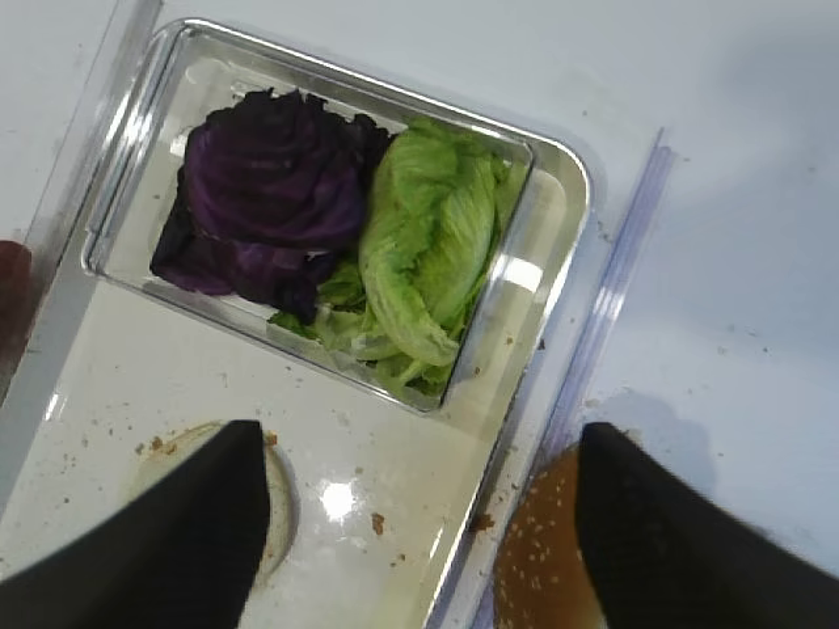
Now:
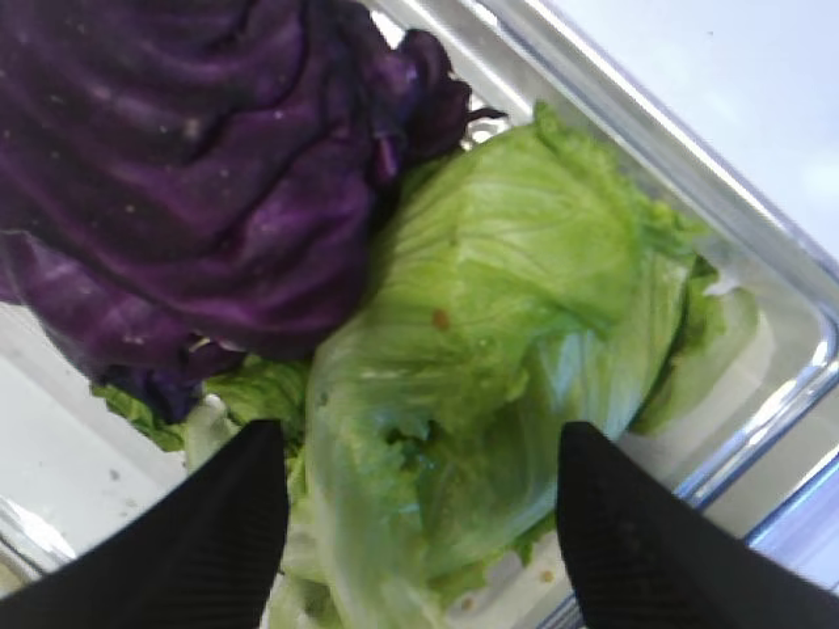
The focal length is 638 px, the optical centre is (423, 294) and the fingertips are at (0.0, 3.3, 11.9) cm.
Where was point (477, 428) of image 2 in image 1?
[429, 246]
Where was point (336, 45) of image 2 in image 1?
[328, 127]
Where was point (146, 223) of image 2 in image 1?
[278, 207]
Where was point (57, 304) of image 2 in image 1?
[250, 268]
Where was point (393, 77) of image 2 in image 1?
[353, 131]
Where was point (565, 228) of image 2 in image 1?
[429, 154]
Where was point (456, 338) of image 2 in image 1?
[404, 209]
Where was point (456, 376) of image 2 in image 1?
[411, 226]
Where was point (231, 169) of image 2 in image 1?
[304, 174]
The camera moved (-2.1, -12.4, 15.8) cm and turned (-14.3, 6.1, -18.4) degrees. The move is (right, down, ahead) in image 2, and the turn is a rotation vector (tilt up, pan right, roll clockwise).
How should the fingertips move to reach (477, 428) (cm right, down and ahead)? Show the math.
In image 1: (429, 246)
Lens distortion: small
Corrected for the turn = (429, 246) rotated by (14.3, -6.1, 18.4) degrees = (402, 75)
Shift in y = 75 - 428 = -353 px
Pixels from centre = 75 - 294 = -219 px
Depth = (focal length · move down - pixels from centre · move ahead) / shift = (638 · (-12.4) - (-219) · 15.8) / (-353) = (-7911.2 - (-3460.2)) / (-353) = -4451 / (-353) = 12.6 cm
Right of the camera = (x - centre x) · depth / focal length = (477 - 423) · 12.6 / 638 = 1.1 cm
Down from the camera = (y - centre y) · depth / focal length = (428 - 294) · 12.6 / 638 = 2.6 cm
From the fingertips = (right, down, depth) - fingertips = (1.1, 2.6, 12.6) - (0.0, 3.3, 11.9) = (1.1, -0.7, 0.7) cm
Between the fingers? maybe
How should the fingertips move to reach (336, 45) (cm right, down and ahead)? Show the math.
In image 1: (328, 127)
Lens distortion: small
Corrected for the turn = (328, 127) rotated by (14.3, -6.1, 18.4) degrees = (337, -99)
Shift in y = -99 - 45 = -144 px
Pixels from centre = -99 - 294 = -393 px
Depth = (focal length · move down - pixels from centre · move ahead) / shift = (638 · (-12.4) - (-393) · 15.8) / (-144) = (-7911.2 - (-6209.4)) / (-144) = -1701.8 / (-144) = 11.8 cm
Right of the camera = (x - centre x) · depth / focal length = (336 - 423) · 11.8 / 638 = -1.6 cm
Down from the camera = (y - centre y) · depth / focal length = (45 - 294) · 11.8 / 638 = -4.6 cm
From the fingertips = (right, down, depth) - fingertips = (-1.6, -4.6, 11.8) - (0.0, 3.3, 11.9) = (-1.6, -7.9, -0.1) cm
Between the fingers? no
